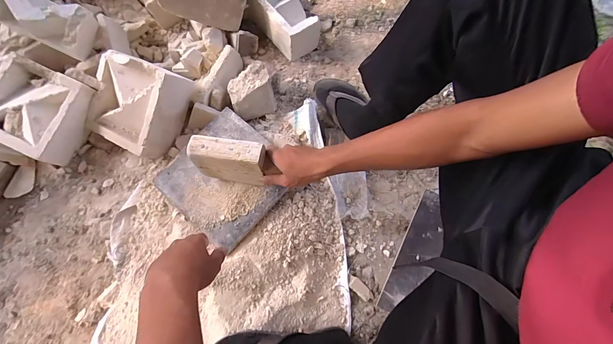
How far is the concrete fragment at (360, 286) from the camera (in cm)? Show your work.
Opposite edges: (349, 276), (372, 298)
True span ≈ 6.8 cm
Span in pixels = √((372 − 349)² + (298 − 276)²) = 32 px
Focal length ≈ 300 px
Depth = focal length × true span ÷ span in pixels = 300 × 6.8 ÷ 32 = 63.8 cm
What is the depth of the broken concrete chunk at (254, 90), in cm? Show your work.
Opposite edges: (253, 61), (269, 114)
True span ≈ 14.0 cm
Span in pixels = √((269 − 253)² + (114 − 61)²) = 55 px
Depth = focal length × true span ÷ span in pixels = 300 × 14.0 ÷ 55 = 76.4 cm
